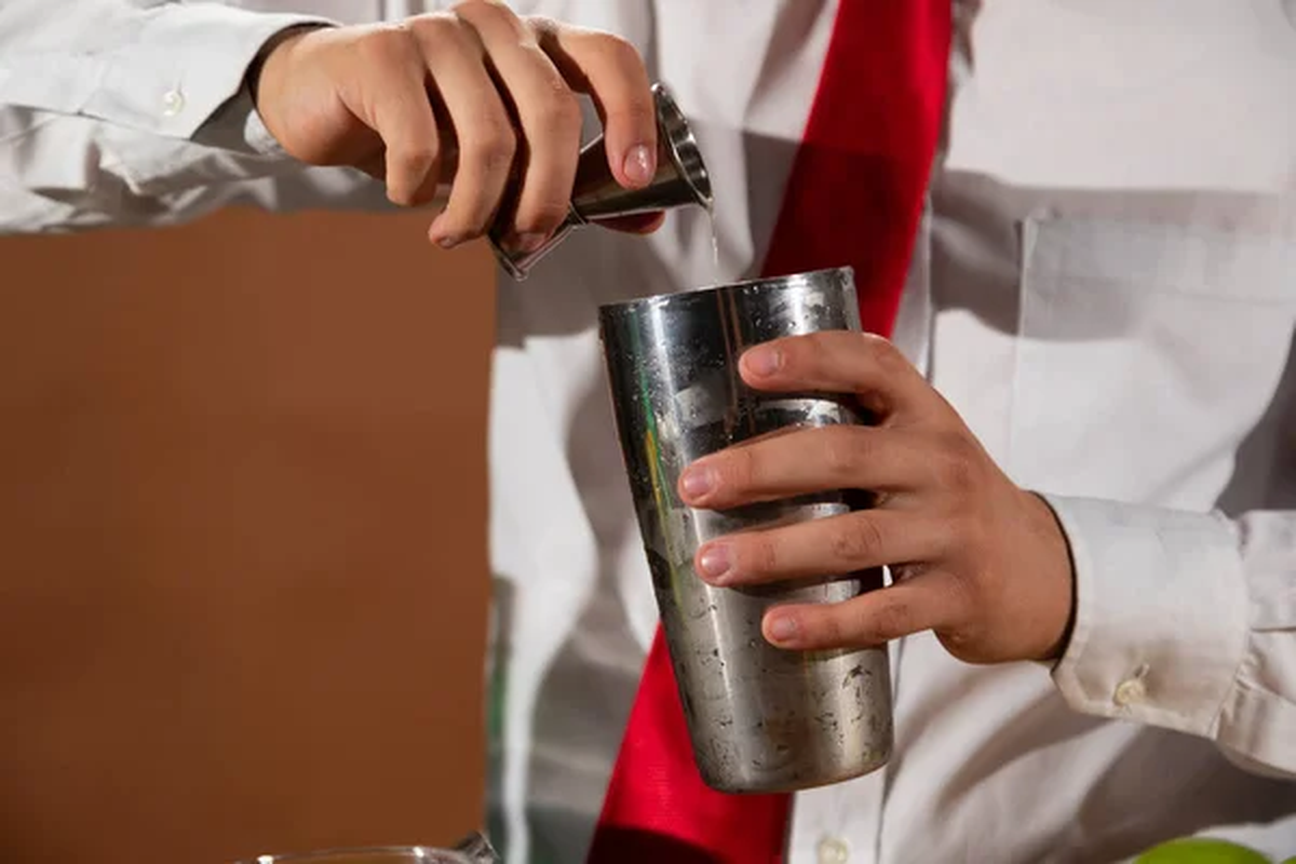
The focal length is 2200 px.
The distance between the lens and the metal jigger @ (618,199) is 0.791 m.
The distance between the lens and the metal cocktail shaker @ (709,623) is 0.735 m.
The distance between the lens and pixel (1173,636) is 0.844 m.
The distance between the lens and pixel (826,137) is 0.979 m.
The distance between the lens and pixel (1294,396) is 0.995 m.
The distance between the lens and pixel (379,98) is 0.789 m.
